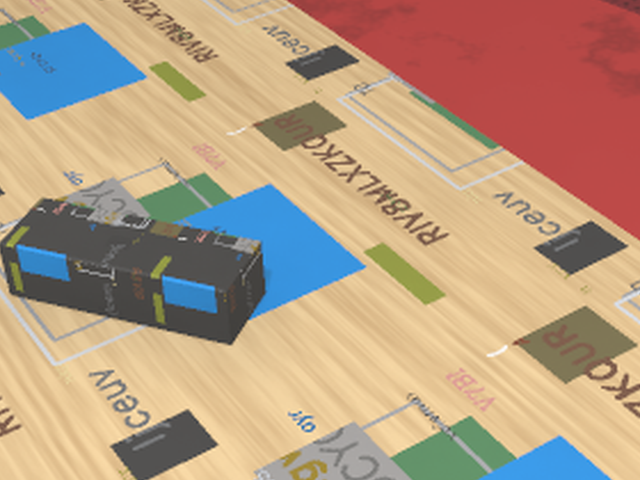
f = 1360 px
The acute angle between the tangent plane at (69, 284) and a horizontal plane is 90°.
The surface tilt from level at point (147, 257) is 0°.
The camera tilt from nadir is 53°.
